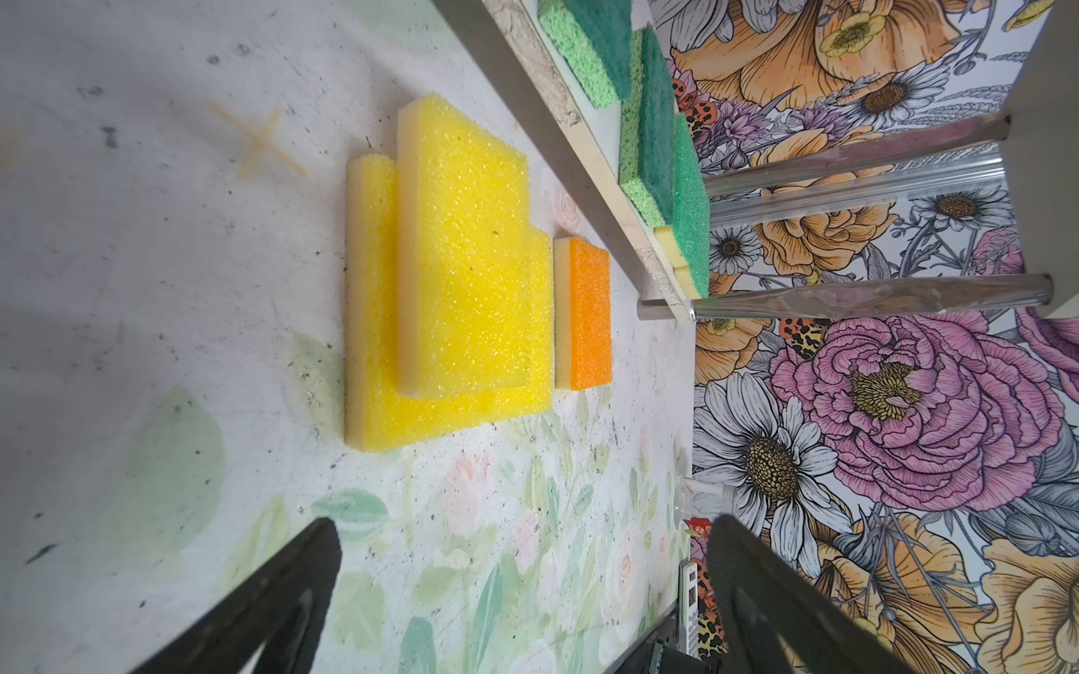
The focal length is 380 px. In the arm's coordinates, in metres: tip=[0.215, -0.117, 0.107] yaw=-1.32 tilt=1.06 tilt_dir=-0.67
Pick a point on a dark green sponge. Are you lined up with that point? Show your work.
Dark green sponge: at (586, 26)
Going straight down, the gripper lands at: (315, 475)
Gap right in the image ~ 0.075 m
Gap up in the image ~ 0.190 m
Image right, in the arm's axes = (cos(yaw), sin(yaw)) = (cos(-1.32), sin(-1.32)) = (0.248, -0.969)
Image up, in the arm's axes = (-sin(yaw), cos(yaw)) = (0.969, 0.248)
Move = gap right * image right + gap up * image up = 0.075 * (0.248, -0.969) + 0.190 * (0.969, 0.248) = (0.203, -0.026) m
New position = tip + move = (0.215, -0.117) + (0.203, -0.026) = (0.418, -0.143) m
Distance to move = sqrt(0.203**2 + (-0.026)**2) = 0.205 m
Lined up (within 0.02 m)? 0.205 >= 0.02, so no
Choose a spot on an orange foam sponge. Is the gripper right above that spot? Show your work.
Orange foam sponge: at (582, 263)
Going straight down, the gripper lands at: (315, 475)
Gap right in the image ~ 0.197 m
Gap up in the image ~ 0.117 m
Image right, in the arm's axes = (cos(yaw), sin(yaw)) = (cos(-1.32), sin(-1.32)) = (0.248, -0.969)
Image up, in the arm's axes = (-sin(yaw), cos(yaw)) = (0.969, 0.248)
Move = gap right * image right + gap up * image up = 0.197 * (0.248, -0.969) + 0.117 * (0.969, 0.248) = (0.162, -0.162) m
New position = tip + move = (0.215, -0.117) + (0.162, -0.162) = (0.377, -0.279) m
Distance to move = sqrt(0.162**2 + (-0.162)**2) = 0.229 m
Lined up (within 0.02 m)? 0.229 >= 0.02, so no
